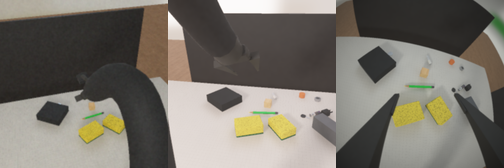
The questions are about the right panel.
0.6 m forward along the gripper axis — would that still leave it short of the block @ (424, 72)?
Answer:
No.
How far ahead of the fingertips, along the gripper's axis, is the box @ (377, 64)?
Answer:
0.218 m.
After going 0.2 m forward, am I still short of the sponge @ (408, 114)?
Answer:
No.
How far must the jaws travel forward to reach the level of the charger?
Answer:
0.255 m.
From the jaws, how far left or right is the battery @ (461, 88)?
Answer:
0.194 m right.
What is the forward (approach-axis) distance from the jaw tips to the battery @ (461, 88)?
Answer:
0.257 m.
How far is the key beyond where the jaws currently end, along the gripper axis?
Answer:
0.250 m.
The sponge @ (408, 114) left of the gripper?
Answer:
Yes.
